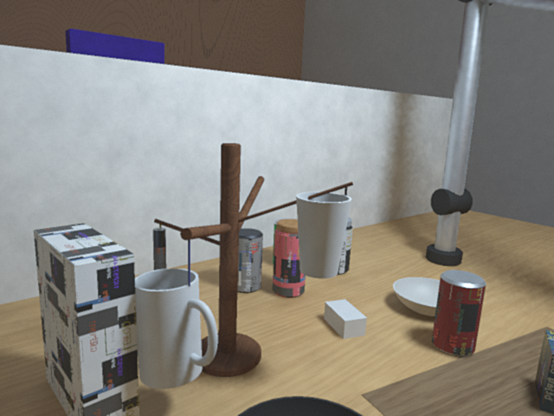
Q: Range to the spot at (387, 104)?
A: 1371 millimetres.
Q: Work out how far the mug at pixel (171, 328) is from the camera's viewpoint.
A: 448 millimetres.
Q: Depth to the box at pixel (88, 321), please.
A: 419 millimetres.
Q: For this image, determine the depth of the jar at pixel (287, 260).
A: 810 millimetres.
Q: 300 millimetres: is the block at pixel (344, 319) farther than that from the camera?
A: Yes.
